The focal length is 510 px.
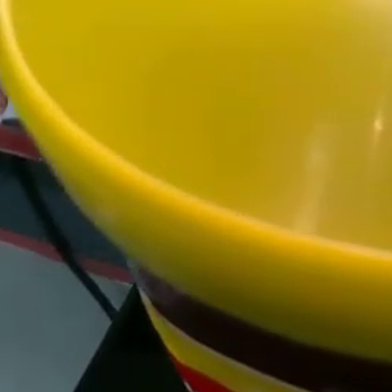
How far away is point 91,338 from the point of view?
1.033m

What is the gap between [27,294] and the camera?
3.676 feet

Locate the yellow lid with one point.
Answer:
(389,136)

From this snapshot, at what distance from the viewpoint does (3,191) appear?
1220mm

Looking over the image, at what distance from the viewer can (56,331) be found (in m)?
1.057

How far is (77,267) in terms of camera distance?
1099 mm

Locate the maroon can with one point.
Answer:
(342, 386)

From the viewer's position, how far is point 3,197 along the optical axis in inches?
47.77

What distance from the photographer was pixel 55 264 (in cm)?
113.9
